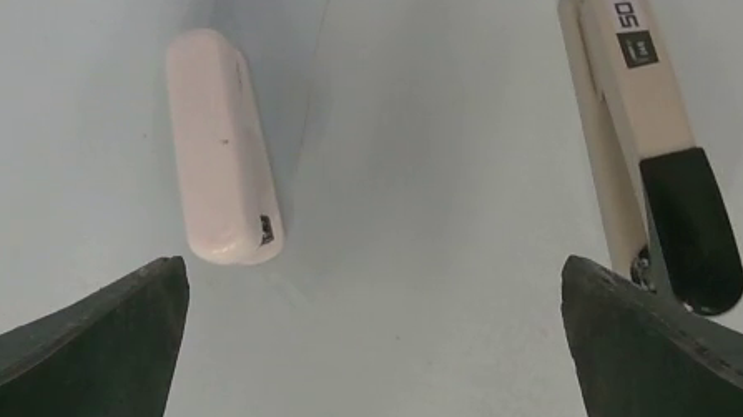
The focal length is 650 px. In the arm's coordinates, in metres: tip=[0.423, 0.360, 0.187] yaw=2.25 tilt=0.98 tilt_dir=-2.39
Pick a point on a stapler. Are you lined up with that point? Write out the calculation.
Stapler: pixel (670, 238)
Spot straight below the gripper: (415, 260)
Gap right in the picture ≈ 0.101 m
Gap up in the picture ≈ 0.009 m
Picture right, in the arm's axes = (cos(yaw), sin(yaw)) = (cos(2.25), sin(2.25)) = (-0.628, 0.778)
Picture up, in the arm's axes = (-sin(yaw), cos(yaw)) = (-0.778, -0.628)
Move = gap right × picture right + gap up × picture up = 0.101 × (-0.628, 0.778) + 0.009 × (-0.778, -0.628) = (-0.070, 0.073) m
New position = tip + move = (0.423, 0.360) + (-0.070, 0.073) = (0.353, 0.433) m
Distance to move = √((-0.070)² + 0.073²) = 0.101 m
Lined up (within 0.02 m)? 0.101 ≥ 0.02, so no
